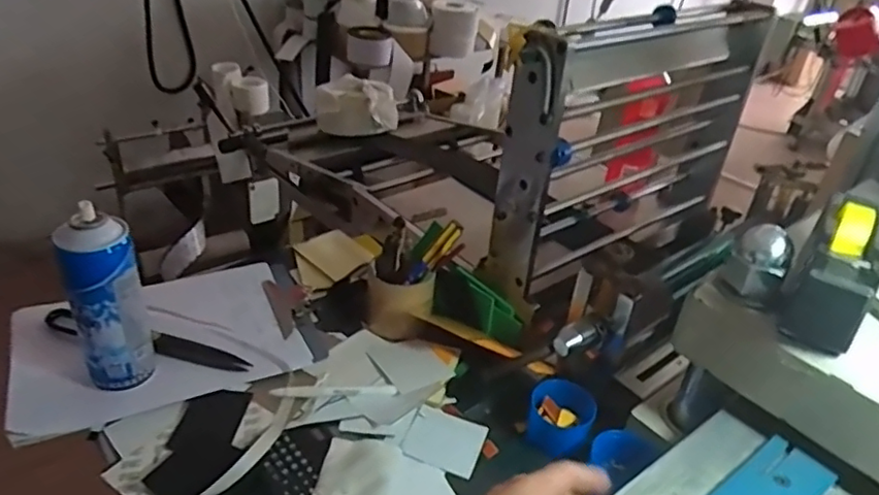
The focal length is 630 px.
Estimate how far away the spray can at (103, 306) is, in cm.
64.3
